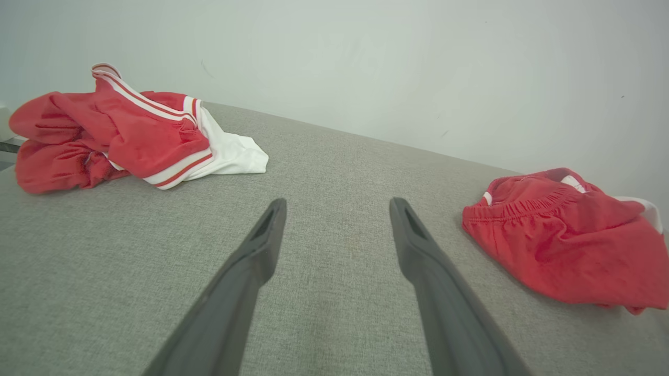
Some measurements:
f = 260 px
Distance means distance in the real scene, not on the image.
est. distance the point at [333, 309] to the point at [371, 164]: 22.4 centimetres.
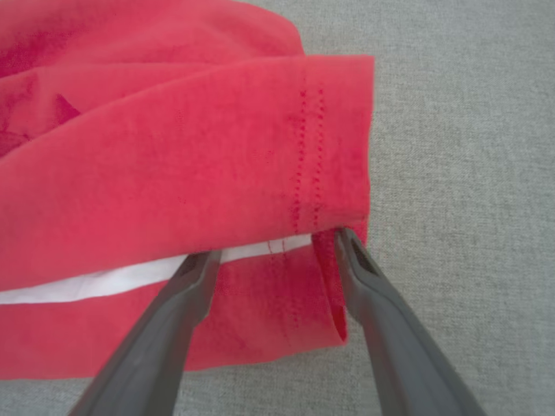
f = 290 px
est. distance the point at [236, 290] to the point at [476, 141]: 13.4 centimetres.
